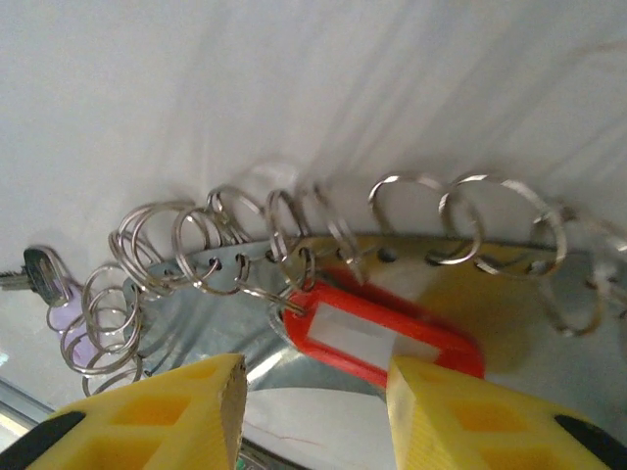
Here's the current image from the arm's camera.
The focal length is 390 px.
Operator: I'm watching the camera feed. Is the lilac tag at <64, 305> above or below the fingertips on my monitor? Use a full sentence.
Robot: In the image, the lilac tag at <64, 305> is above the fingertips.
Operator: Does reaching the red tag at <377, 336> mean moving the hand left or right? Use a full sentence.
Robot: Horizontally, the red tag at <377, 336> is offset from the gripper to the right.
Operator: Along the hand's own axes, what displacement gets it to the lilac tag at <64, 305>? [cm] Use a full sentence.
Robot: In the end effector's frame, the offset from the fingertips to the lilac tag at <64, 305> is 10.2 cm to the left, 2.3 cm down and 5.6 cm forward.
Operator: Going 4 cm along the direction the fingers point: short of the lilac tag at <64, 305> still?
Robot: yes
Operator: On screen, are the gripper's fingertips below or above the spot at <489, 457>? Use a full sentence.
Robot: The gripper's fingertips appear above the spot at <489, 457> in the picture.
